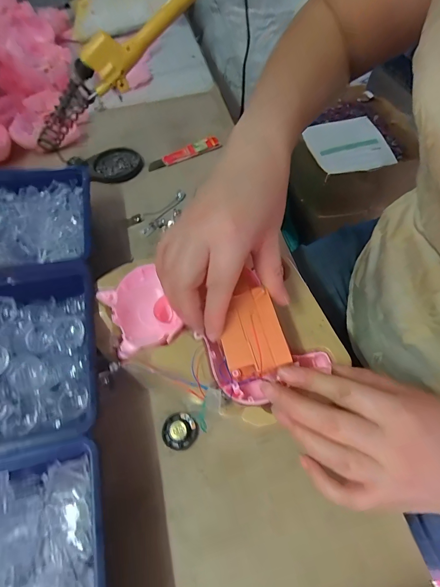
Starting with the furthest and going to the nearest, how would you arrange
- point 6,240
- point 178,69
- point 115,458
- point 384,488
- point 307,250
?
point 178,69 > point 307,250 > point 6,240 > point 115,458 > point 384,488

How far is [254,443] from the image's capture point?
24.0 cm

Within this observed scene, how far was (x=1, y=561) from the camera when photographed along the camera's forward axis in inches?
7.07

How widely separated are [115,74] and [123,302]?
240mm

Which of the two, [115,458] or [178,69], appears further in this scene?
[178,69]

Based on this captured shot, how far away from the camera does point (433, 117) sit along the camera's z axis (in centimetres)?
19.7

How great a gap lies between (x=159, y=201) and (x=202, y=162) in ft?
0.29

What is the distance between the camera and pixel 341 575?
0.647 ft

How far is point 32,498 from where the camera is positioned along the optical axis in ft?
0.64

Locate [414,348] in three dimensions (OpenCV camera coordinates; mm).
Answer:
(162, 46, 259)

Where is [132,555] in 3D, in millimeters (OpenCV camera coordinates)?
(-63, 188, 223)

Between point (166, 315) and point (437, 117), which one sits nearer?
point (437, 117)

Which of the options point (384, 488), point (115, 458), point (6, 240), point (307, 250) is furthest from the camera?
point (307, 250)

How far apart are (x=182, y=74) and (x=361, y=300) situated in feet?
1.66

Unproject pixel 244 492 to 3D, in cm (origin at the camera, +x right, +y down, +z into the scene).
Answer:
(1.8, 14.6, 22.7)

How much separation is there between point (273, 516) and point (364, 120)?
896 millimetres

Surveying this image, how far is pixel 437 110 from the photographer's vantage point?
194 mm

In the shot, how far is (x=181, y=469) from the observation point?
23.6 centimetres

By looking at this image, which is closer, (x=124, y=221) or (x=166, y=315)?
(x=166, y=315)

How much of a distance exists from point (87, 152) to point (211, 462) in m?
0.44

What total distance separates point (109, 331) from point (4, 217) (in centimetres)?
17.5

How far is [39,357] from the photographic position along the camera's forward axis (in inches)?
10.10

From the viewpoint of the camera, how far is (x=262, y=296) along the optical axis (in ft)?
0.75
